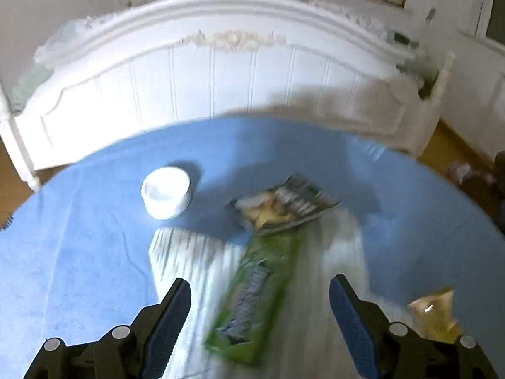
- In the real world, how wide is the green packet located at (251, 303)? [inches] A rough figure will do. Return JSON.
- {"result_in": 1}
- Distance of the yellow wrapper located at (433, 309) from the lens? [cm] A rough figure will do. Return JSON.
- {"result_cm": 13}
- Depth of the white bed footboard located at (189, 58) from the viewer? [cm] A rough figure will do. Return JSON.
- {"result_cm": 67}
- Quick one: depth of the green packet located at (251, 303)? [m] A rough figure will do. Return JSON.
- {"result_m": 0.12}
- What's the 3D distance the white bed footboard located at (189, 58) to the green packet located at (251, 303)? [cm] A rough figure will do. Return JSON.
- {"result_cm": 80}
